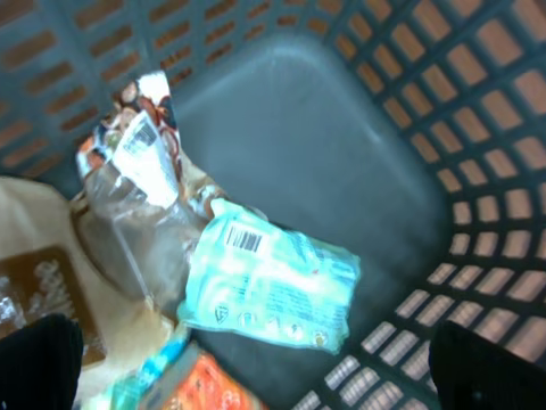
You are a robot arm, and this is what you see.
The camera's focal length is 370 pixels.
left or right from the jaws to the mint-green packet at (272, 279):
right
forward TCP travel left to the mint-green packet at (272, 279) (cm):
12.6
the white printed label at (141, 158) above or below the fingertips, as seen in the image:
above
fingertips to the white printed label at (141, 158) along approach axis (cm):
14.2
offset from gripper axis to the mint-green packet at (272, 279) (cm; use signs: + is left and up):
[-1.3, -7.7]
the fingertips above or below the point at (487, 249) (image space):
below
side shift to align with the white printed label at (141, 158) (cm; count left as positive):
6.7
